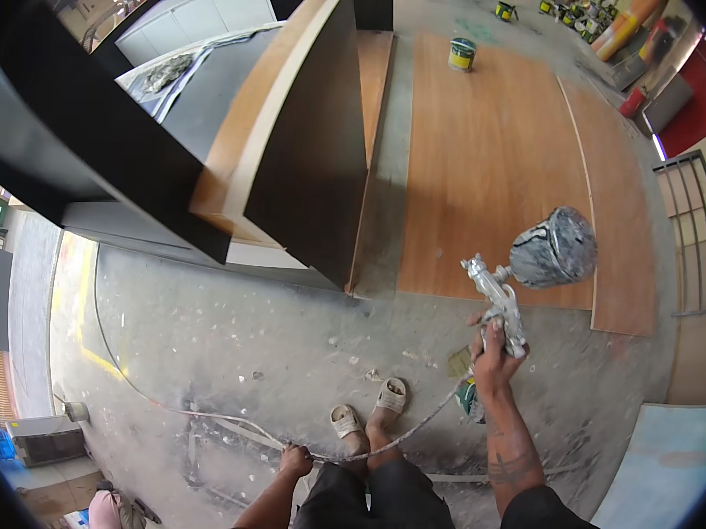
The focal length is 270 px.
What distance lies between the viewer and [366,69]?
129.8cm

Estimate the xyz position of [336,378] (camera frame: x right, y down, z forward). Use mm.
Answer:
(-72, 489, 1088)

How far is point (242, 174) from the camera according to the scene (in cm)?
25.5

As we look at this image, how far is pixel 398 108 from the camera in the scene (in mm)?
1291

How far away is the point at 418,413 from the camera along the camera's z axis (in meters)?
1.014

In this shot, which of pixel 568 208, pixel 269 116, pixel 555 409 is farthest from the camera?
pixel 555 409

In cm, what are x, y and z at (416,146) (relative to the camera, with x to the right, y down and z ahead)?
(31.5, -59.4, 124.7)

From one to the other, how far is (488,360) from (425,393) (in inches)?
35.07

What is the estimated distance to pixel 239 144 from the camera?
26.5 centimetres

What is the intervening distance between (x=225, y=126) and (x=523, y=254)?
37.9cm

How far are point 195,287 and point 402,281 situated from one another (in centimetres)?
101.5

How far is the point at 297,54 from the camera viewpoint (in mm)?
286

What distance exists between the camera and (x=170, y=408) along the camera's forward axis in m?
1.079

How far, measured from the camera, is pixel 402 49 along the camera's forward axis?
4.604 feet

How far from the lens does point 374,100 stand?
1.276 m

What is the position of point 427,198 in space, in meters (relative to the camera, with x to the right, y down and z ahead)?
(0.338, -0.299, 1.180)

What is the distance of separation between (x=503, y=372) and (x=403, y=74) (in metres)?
1.674

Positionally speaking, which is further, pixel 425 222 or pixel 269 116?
pixel 425 222

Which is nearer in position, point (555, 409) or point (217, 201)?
point (217, 201)

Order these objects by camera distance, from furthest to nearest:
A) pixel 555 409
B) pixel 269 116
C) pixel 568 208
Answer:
pixel 555 409
pixel 269 116
pixel 568 208

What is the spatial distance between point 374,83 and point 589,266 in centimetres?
151.2

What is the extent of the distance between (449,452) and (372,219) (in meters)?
1.158

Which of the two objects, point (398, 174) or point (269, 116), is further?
point (398, 174)
